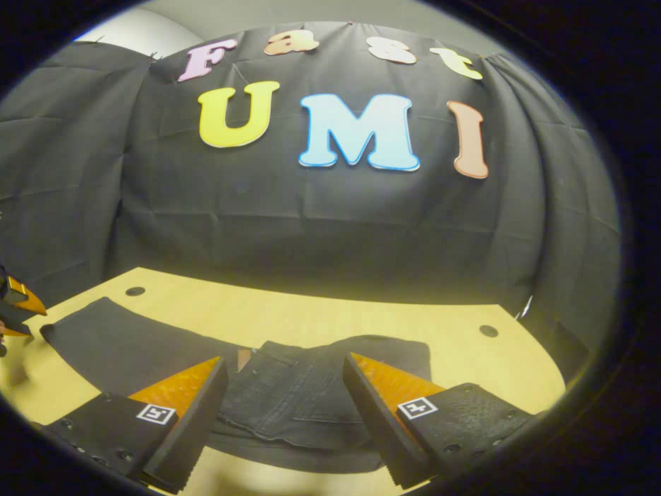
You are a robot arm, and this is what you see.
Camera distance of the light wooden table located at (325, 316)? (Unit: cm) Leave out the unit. 45.5
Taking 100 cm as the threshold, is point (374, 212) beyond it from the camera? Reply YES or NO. NO
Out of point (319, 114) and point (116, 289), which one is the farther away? point (319, 114)
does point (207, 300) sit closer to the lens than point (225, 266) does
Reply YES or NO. YES
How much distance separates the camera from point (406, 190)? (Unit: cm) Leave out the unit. 62.6
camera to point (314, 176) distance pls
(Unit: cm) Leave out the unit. 65.1
